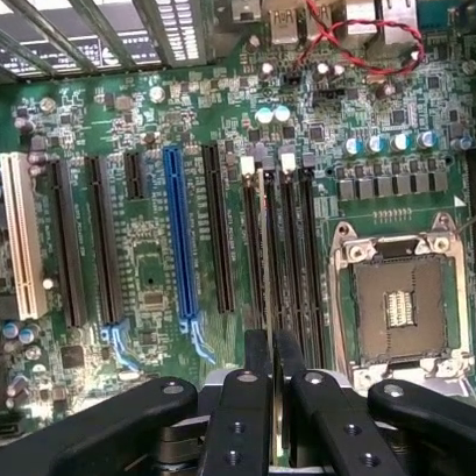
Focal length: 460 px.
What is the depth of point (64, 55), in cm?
21.1
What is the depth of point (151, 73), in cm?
24.7
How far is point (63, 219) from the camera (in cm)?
24.2
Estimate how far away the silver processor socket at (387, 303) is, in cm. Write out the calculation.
Real size ≈ 8.0 cm
Opposite edges: (329, 309), (467, 296)
Size in pixels = √((467 − 329)² + (309 − 296)²) = 139 px
Distance = focal length × real size ÷ size in pixels = 460 × 8.0 ÷ 139 = 26.5 cm
